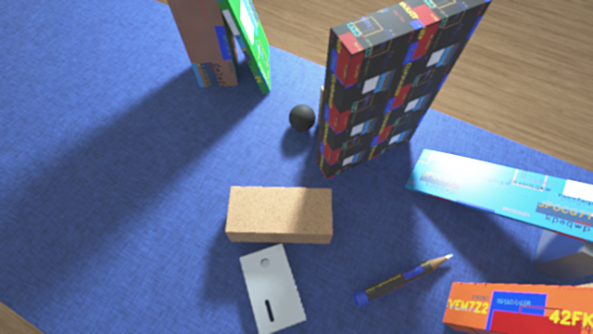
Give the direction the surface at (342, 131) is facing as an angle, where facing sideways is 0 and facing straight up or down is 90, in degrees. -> 0
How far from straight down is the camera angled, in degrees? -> 27
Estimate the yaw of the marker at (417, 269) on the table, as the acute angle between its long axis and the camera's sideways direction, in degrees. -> 23
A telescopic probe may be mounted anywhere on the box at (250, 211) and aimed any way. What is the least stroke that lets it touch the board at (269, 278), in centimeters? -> 0.4
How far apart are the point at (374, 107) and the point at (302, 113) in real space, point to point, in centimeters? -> 13.8
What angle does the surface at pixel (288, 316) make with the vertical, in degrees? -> 90
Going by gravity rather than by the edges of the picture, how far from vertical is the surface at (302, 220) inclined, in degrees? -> 90
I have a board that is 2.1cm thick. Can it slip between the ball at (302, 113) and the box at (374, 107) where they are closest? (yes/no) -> yes
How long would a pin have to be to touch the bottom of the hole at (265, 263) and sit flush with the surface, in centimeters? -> 0.8
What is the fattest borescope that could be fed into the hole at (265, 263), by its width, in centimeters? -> 1.1
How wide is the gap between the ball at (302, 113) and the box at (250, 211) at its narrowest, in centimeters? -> 10.0
